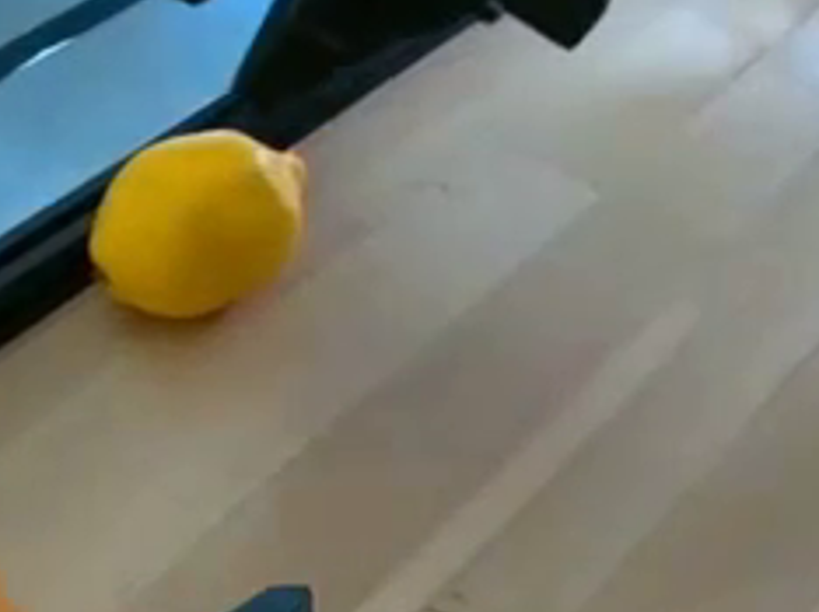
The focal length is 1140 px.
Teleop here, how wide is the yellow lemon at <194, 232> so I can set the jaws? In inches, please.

2.5

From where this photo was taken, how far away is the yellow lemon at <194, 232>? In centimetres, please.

34.7

